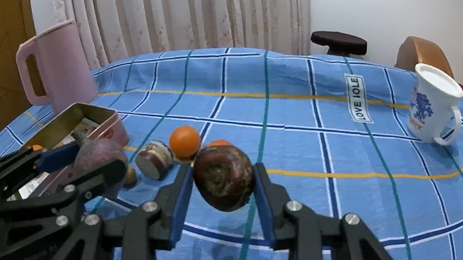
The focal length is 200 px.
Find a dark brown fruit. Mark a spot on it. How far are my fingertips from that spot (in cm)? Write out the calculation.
Where the fingertips would meet: pixel (222, 174), depth ≈ 12.9 cm
Dark brown fruit: pixel (223, 178), depth ≈ 10.5 cm
Ahead = object depth - fingertip depth = 10.5 - 12.9 = -2.4 cm
Right of the fingertips ≈ 0.1 cm
Down from the fingertips ≈ -0.4 cm
Distance = √(ahead² + right² + down²) = √((-2.4)² + 0.1² + (-0.4)²) = 2.4 cm
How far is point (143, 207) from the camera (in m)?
0.076
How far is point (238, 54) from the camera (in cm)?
35.4
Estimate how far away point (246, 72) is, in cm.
33.7
